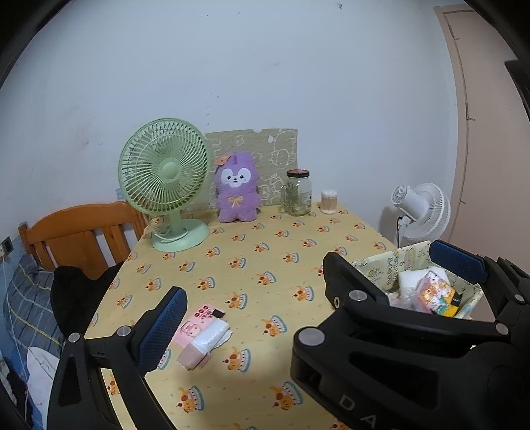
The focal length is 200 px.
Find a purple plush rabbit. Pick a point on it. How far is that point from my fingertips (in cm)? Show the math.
Where the fingertips would meet: pixel (266, 284), depth ~ 13.1 cm
Purple plush rabbit: pixel (236, 189), depth ~ 60.0 cm
Forward = object depth - fingertip depth = 60.0 - 13.1 = 46.9 cm
Right of the fingertips ~ -9.2 cm
Down from the fingertips ~ -16.3 cm
Straight-line distance = sqrt(forward**2 + right**2 + down**2) = sqrt(46.9**2 + (-9.2)**2 + (-16.3)**2) = 50.5 cm
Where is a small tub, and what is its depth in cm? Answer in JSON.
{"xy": [329, 202], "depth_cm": 65.3}
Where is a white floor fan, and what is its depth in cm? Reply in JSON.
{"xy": [421, 212], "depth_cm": 66.5}
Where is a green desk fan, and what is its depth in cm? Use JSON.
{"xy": [166, 179], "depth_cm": 37.5}
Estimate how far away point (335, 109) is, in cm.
63.1
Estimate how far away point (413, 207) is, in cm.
66.3
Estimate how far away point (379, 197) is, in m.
0.829
